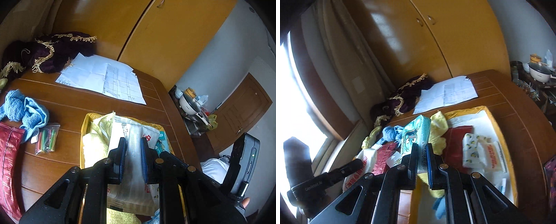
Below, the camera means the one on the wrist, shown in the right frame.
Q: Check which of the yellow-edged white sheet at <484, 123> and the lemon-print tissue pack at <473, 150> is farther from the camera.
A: The yellow-edged white sheet
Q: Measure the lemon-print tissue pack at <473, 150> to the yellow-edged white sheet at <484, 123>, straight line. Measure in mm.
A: 106 mm
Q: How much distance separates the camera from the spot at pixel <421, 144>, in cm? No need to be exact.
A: 12 cm
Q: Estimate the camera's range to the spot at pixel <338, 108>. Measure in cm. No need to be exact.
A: 40 cm
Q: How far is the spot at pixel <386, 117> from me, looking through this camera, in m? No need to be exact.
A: 0.53 m
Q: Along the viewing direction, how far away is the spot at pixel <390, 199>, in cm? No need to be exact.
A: 4 cm
